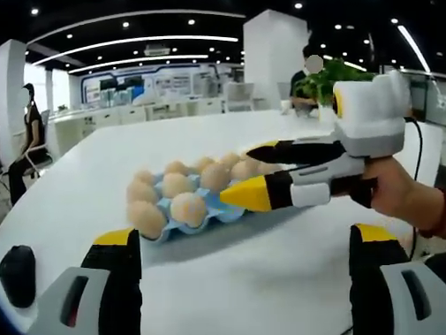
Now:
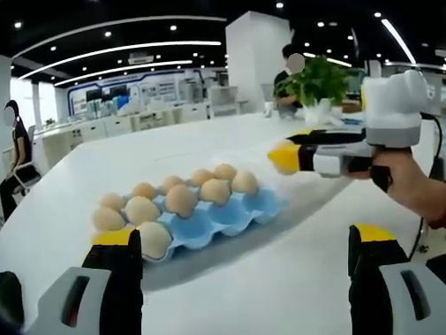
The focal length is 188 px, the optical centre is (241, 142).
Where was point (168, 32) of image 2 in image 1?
[186, 26]
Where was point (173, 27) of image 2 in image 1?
[191, 22]
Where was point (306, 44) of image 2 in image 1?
[323, 46]
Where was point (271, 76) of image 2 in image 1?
[288, 75]
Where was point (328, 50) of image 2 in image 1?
[344, 53]
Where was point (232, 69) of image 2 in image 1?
[248, 66]
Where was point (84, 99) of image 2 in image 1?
[97, 88]
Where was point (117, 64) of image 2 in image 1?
[133, 55]
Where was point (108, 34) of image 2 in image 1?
[125, 24]
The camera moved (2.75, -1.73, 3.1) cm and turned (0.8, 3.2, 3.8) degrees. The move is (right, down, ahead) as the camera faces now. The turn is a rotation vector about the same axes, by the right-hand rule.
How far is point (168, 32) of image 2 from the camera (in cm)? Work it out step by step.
Match in image 1: (186, 26)
Lens distortion: too large to triangulate
Estimated depth ≈ 414.0 cm
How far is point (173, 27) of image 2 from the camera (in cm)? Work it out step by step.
Match in image 1: (191, 22)
Lens distortion: too large to triangulate
Estimated depth ≈ 384.3 cm
